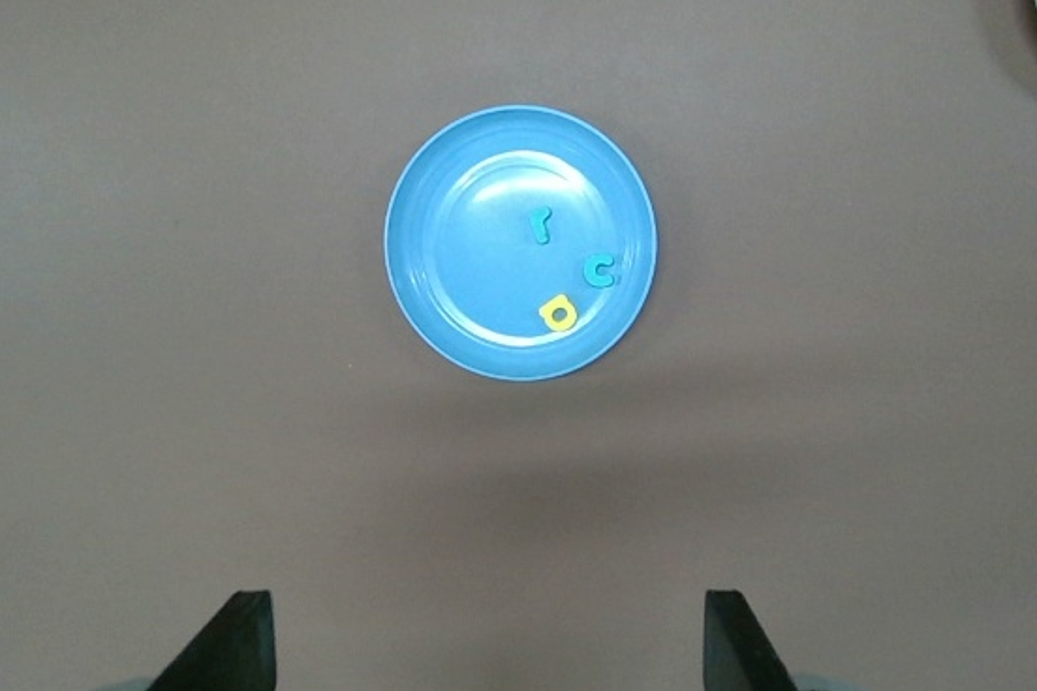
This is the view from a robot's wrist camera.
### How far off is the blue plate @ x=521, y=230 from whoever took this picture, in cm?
About 54.3 cm.

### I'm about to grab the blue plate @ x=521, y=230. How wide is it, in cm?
About 19.7 cm.

